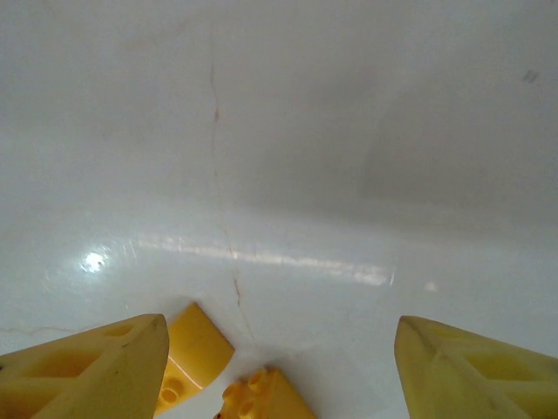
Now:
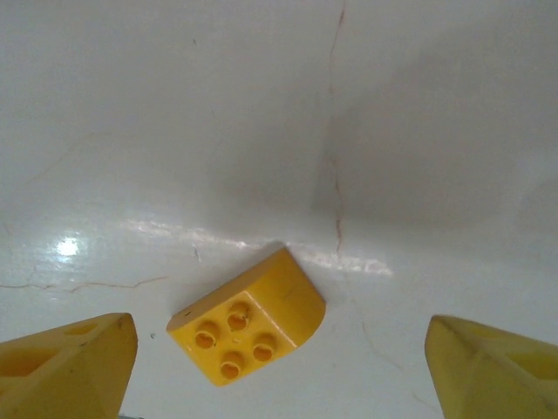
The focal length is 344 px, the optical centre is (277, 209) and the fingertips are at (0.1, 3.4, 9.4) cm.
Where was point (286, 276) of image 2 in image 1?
[192, 328]
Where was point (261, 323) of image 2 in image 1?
[170, 369]
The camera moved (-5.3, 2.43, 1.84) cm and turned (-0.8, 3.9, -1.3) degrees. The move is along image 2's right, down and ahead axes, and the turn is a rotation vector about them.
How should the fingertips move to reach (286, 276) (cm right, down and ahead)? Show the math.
In image 1: (192, 328)
Lens distortion: small
With the camera's turn undone = (192, 328) rotated by (0.8, -3.9, 1.3) degrees = (164, 323)
Shift in x = 164 - 286 = -122 px
Pixels from centre = 164 - 277 = -113 px
Depth = (focal length * move right - pixels from centre * move ahead) / shift = (344 * (-5.3) - (-113) * 1.84) / (-122) = (-1823.2 - (-207.92)) / (-122) = -1615.28 / (-122) = 13.2 cm
Right of the camera = (x - centre x) * depth / focal length = (286 - 277) * 13.2 / 344 = 0.3 cm
Down from the camera = (y - centre y) * depth / focal length = (276 - 209) * 13.2 / 344 = 2.6 cm
Offset = (right, down, depth) - fingertips = (0.3, 2.6, 13.2) - (0.1, 3.4, 9.4) = (0.2, -0.8, 3.8) cm
If I closed now, would that point be between the fingertips? no
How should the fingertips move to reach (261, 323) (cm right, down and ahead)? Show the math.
In image 1: (170, 369)
Lens distortion: small
With the camera's turn undone = (170, 369) rotated by (0.8, -3.9, 1.3) degrees = (141, 364)
Shift in x = 141 - 261 = -120 px
Pixels from centre = 141 - 277 = -136 px
Depth = (focal length * move right - pixels from centre * move ahead) / shift = (344 * (-5.3) - (-136) * 1.84) / (-120) = (-1823.2 - (-250.24)) / (-120) = -1572.96 / (-120) = 13.1 cm
Right of the camera = (x - centre x) * depth / focal length = (261 - 277) * 13.1 / 344 = -0.6 cm
Down from the camera = (y - centre y) * depth / focal length = (323 - 209) * 13.1 / 344 = 4.3 cm
Offset = (right, down, depth) - fingertips = (-0.6, 4.3, 13.1) - (0.1, 3.4, 9.4) = (-0.7, 0.9, 3.7) cm
If I closed now, would that point be between the fingertips? no
